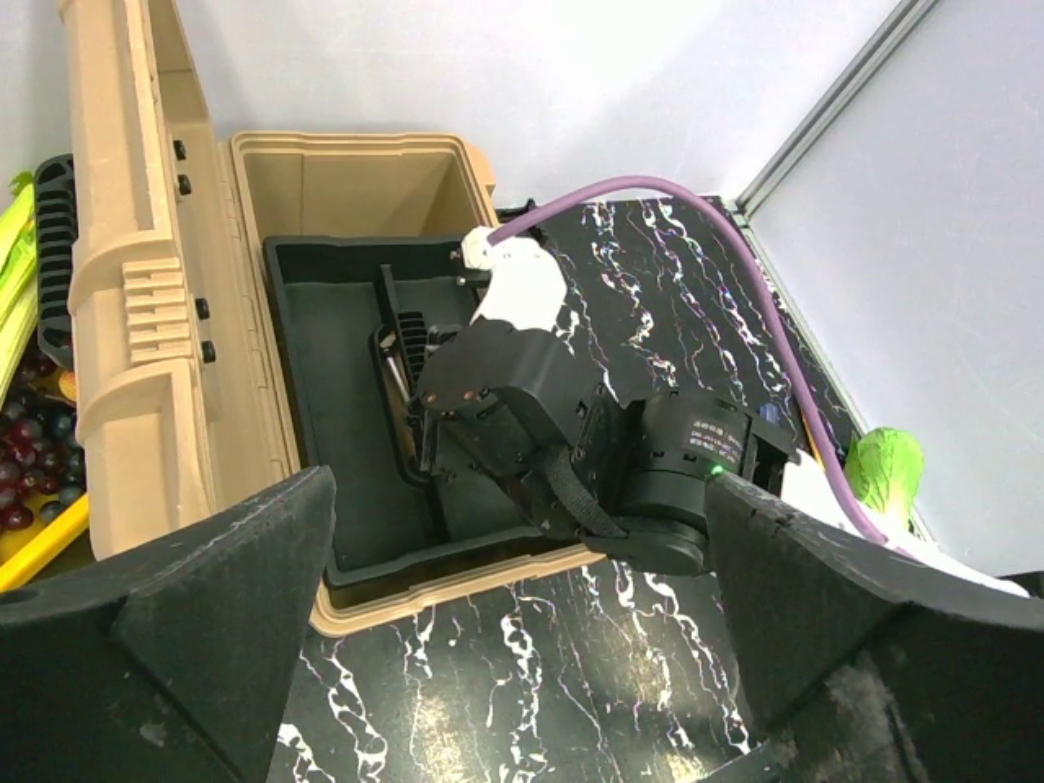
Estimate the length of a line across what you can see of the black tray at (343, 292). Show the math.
True size ~ 28.4 cm
Opposite edges: (348, 240), (440, 575)
Size in the image = sqrt((440 - 348)**2 + (575 - 240)**2) = 347 px
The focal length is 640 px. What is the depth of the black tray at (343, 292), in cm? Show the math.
Depth = focal length * true size / size in the image = 640 * 28.4 / 347 = 52.4 cm
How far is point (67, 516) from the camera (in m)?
0.488
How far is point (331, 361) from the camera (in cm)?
53.1
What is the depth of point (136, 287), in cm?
22.4
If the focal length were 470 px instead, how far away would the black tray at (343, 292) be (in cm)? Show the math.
Depth = focal length * true size / size in the image = 470 * 28.4 / 347 = 38.5 cm
